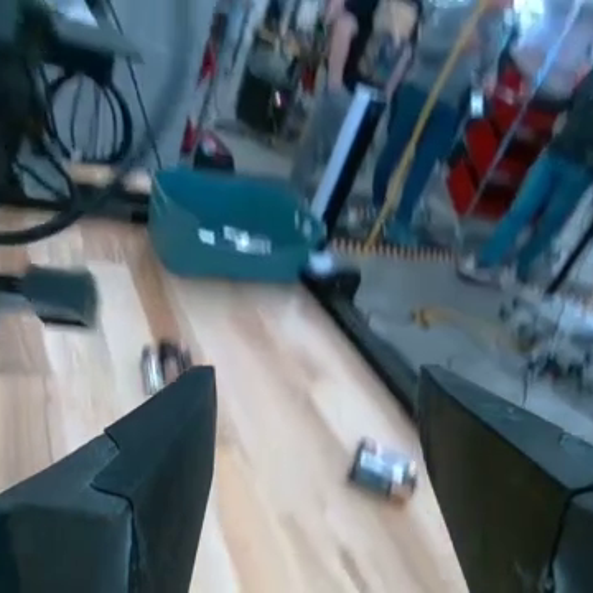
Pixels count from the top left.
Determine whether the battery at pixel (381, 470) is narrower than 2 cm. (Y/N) N.
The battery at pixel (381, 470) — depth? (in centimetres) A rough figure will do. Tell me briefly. 42 cm, roughly.
